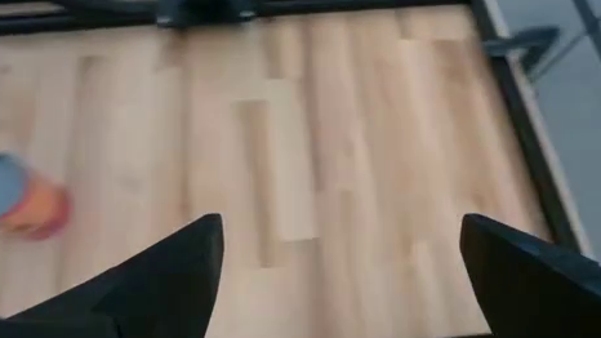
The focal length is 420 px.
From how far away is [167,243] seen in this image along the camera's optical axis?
8.8 cm

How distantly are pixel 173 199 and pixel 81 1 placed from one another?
0.920 feet

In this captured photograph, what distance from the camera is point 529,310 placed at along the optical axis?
0.080 meters

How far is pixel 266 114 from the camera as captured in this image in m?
0.511

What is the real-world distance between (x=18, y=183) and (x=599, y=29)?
2.052 meters

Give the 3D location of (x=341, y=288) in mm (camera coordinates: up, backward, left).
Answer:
(-122, -434, -42)

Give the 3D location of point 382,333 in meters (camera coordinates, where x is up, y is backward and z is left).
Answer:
(-0.163, -0.419, -0.081)

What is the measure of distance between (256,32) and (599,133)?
146.0 cm

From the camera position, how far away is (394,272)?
441mm

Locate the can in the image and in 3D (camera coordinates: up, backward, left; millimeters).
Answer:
[10, 196], at (-25, -379, 258)

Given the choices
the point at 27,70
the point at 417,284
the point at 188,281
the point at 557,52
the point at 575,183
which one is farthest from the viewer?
the point at 557,52

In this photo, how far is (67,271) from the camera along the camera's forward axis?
435mm

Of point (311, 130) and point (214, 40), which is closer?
point (311, 130)

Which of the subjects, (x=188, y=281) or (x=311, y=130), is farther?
(x=311, y=130)

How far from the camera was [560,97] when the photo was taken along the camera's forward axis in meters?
1.531

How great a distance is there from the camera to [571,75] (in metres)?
1.572

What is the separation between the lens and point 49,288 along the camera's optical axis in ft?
1.405

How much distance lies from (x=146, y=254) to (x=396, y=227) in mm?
404
